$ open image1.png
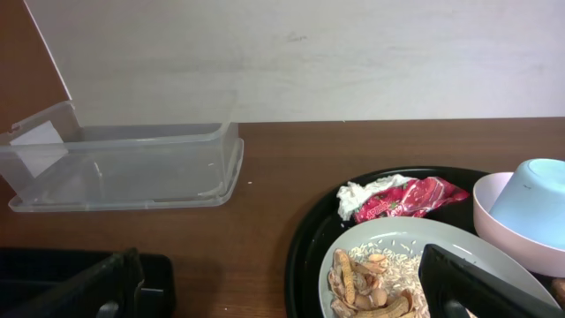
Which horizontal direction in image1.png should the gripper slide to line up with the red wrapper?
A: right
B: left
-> A: right
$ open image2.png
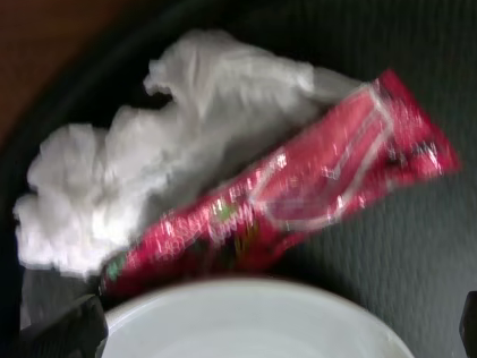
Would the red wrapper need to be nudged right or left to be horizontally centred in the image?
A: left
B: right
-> A: left
